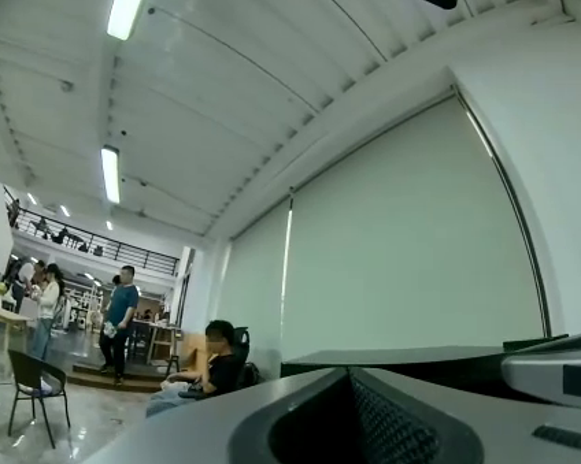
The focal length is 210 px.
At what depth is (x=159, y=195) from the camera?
123.69 inches

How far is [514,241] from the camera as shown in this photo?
1.933 feet

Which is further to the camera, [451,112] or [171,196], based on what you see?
[171,196]

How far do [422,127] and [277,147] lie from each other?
1.536m

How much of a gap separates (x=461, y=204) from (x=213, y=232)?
3692 millimetres

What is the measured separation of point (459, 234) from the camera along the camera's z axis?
83.4cm

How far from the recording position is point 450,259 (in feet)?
2.744

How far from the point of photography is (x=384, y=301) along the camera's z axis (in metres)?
1.071

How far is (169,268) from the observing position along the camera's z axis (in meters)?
5.095

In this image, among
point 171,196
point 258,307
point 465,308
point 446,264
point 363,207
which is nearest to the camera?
point 465,308

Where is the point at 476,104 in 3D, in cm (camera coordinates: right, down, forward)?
(93.9, -75.9, 77.1)

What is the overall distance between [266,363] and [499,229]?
84.84 inches

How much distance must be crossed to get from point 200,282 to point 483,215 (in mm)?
4024

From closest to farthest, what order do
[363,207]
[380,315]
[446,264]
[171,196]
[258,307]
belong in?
[446,264], [380,315], [363,207], [258,307], [171,196]

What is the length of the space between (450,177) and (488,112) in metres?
0.422

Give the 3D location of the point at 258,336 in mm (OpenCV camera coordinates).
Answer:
(-383, 1089, 2079)

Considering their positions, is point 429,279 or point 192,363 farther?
point 192,363

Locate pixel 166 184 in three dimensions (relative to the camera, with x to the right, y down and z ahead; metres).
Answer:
(-1.826, -0.723, 3.000)

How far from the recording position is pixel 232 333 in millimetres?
1616

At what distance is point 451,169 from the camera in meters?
0.986

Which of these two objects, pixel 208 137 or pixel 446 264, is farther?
pixel 208 137

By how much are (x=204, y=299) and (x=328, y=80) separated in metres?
3.364

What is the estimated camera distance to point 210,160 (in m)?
2.599
